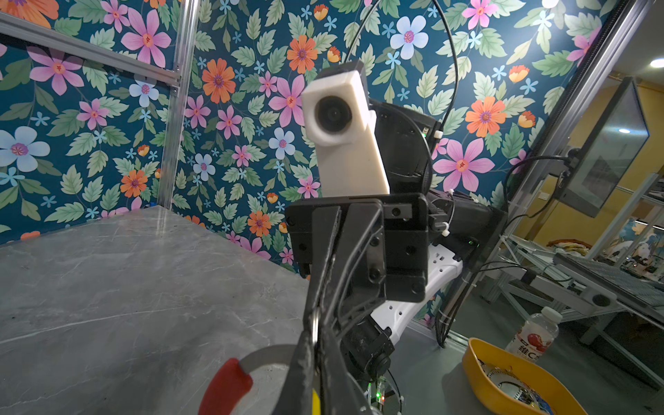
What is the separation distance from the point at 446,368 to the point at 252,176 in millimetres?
749

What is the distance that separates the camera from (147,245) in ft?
2.025

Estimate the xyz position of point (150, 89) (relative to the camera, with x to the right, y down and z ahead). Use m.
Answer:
(-0.486, -0.327, 0.674)

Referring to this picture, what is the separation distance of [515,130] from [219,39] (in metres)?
0.835

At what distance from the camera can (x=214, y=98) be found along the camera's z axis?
0.736 m

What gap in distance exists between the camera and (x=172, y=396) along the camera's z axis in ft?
1.163

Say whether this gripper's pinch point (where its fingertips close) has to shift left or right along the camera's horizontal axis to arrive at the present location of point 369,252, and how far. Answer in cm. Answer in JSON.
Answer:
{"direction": "right", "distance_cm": 3.4}

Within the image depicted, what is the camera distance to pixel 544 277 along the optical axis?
0.575 metres

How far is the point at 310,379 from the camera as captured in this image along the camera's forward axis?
0.069 meters

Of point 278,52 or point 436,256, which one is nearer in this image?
point 436,256

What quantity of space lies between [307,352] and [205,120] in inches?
32.89

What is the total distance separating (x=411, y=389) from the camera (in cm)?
50.8

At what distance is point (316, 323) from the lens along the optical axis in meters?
0.095

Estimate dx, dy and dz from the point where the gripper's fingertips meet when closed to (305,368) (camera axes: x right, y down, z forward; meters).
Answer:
(-0.003, -0.004, -0.021)

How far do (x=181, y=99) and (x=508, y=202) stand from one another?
0.986 metres

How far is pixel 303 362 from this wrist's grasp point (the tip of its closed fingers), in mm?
20

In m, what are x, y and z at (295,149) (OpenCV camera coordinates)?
(-0.070, -0.173, 0.712)

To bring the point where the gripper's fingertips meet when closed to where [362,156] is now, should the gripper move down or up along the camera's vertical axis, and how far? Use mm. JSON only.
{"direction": "up", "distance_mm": 85}

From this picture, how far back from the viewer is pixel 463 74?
1.844ft

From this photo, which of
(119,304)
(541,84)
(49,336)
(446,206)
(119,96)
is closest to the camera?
(446,206)

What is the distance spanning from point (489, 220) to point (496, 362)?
469mm

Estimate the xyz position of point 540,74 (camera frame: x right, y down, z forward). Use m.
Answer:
(0.505, -0.289, 0.528)

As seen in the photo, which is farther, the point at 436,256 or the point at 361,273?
the point at 436,256

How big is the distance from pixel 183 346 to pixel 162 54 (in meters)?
0.725

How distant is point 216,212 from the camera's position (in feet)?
2.733

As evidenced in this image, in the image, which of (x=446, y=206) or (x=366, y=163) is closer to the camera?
(x=366, y=163)

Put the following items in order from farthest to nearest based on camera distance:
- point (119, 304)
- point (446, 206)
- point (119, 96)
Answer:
point (119, 96) → point (119, 304) → point (446, 206)
